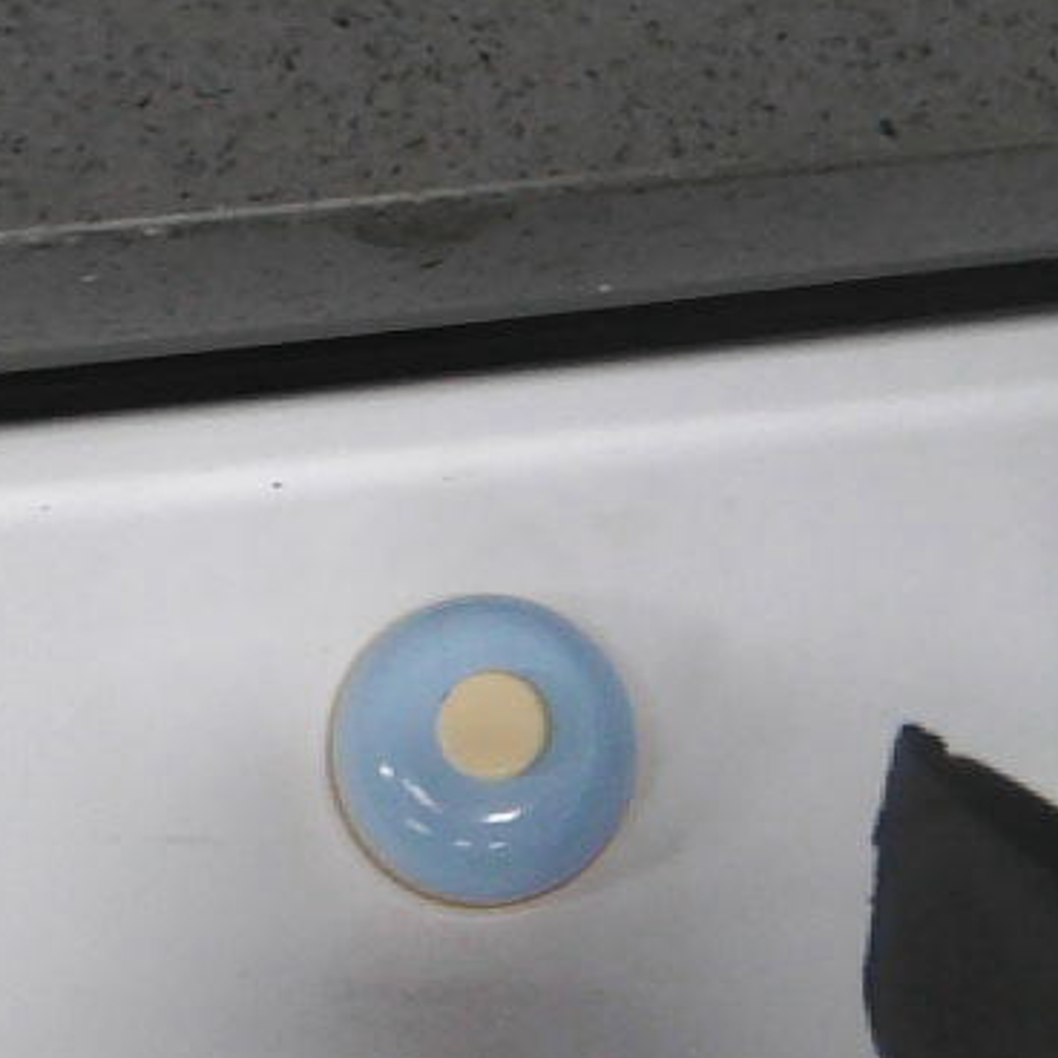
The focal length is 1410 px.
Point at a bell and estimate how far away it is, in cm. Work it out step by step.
Location: (484, 748)
Edges: (481, 596), (481, 907)
Size in the image = 907 - 596 = 311 px
Actual size ~ 5.8 cm
Depth = focal length * actual size / size in the image = 1410 * 5.8 / 311 = 26.3 cm
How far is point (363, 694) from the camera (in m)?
0.268
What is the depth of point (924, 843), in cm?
10.2
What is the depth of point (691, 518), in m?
0.308
